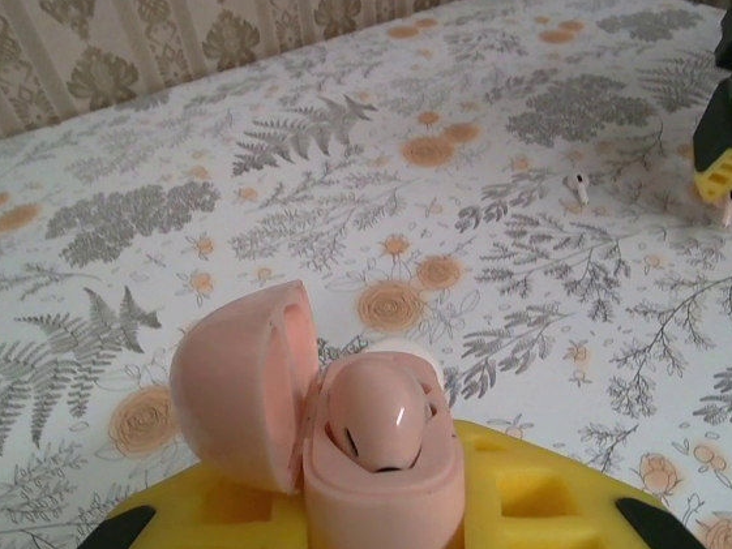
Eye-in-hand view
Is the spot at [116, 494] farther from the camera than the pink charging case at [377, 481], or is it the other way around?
spot at [116, 494]
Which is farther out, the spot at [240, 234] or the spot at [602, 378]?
spot at [240, 234]
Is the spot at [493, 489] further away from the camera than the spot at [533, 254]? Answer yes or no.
No
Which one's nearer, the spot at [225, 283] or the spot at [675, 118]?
spot at [225, 283]
